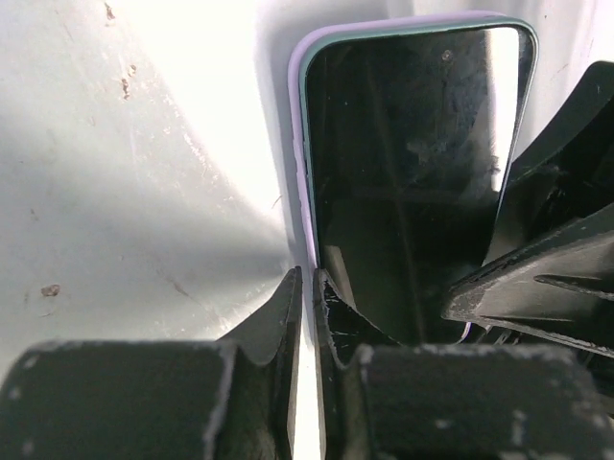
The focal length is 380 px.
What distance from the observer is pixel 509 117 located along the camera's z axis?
0.14 meters

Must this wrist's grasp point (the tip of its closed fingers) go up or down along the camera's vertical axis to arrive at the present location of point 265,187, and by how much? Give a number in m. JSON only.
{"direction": "up", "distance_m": 0.033}

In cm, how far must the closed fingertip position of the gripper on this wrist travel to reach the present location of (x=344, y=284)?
2.0

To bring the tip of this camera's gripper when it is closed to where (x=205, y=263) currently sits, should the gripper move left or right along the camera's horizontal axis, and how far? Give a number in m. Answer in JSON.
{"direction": "left", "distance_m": 0.033}

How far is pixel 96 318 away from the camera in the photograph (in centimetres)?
10.8

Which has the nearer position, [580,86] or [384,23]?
[384,23]

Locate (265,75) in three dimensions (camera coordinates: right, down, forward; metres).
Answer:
(-0.014, -0.048, 0.114)

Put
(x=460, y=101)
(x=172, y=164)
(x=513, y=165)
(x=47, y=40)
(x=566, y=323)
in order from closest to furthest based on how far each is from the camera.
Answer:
(x=47, y=40) → (x=172, y=164) → (x=460, y=101) → (x=566, y=323) → (x=513, y=165)

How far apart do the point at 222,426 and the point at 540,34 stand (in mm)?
269

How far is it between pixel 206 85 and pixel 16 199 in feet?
0.18

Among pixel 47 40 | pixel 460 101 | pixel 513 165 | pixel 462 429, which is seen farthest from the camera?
pixel 513 165

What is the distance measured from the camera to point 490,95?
0.426 ft

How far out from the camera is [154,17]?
89 millimetres

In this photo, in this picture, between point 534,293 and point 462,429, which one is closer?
point 462,429

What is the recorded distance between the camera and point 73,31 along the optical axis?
0.08m

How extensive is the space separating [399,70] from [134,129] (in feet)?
0.27

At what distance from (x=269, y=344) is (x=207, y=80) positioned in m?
0.07

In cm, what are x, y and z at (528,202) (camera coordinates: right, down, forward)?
(9.9, -1.4, 16.9)

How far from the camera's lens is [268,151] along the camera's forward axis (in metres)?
0.12

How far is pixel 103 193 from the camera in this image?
0.10 m

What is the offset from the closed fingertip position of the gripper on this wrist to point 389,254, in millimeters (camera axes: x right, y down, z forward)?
(36, -8, 11)

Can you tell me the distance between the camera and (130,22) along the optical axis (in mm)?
87

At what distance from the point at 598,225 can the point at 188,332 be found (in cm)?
14.8

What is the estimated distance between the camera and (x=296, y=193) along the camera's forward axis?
140 millimetres

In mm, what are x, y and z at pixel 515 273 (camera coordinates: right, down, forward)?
(74, 15, 134)

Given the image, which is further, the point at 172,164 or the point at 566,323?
the point at 566,323

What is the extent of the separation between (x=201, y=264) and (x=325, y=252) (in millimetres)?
48
